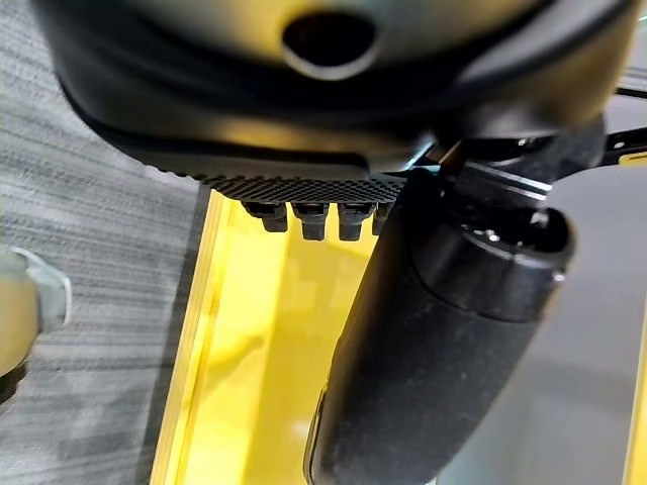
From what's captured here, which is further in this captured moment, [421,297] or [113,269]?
[113,269]

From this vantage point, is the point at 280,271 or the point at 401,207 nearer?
the point at 401,207

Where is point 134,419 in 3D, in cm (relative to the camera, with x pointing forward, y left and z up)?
(50.5, 33.8, -27.2)

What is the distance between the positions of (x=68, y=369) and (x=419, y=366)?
0.568 meters

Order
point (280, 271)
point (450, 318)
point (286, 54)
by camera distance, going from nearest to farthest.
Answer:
1. point (286, 54)
2. point (450, 318)
3. point (280, 271)

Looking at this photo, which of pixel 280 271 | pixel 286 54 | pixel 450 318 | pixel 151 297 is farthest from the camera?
pixel 151 297

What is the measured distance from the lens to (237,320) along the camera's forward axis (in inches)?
16.27

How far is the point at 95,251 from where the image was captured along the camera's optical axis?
1.514ft

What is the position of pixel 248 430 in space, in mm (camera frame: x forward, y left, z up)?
(427, 127, -245)

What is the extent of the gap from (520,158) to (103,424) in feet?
2.115

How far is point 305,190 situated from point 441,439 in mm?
84

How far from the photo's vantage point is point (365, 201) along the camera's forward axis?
0.124m

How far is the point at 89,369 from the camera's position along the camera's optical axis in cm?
45.9

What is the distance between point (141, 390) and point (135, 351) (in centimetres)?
6.8

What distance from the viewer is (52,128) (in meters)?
0.425

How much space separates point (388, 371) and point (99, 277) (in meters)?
0.538

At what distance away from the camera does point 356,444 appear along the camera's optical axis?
0.316ft

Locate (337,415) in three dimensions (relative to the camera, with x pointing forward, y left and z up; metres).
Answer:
(0.097, 0.001, -0.051)

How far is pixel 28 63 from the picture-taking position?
1.330ft

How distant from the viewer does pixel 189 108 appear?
0.049 m

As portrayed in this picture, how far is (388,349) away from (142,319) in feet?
1.806

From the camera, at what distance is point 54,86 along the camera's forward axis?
42.5 cm

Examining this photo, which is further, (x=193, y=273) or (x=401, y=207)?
(x=193, y=273)
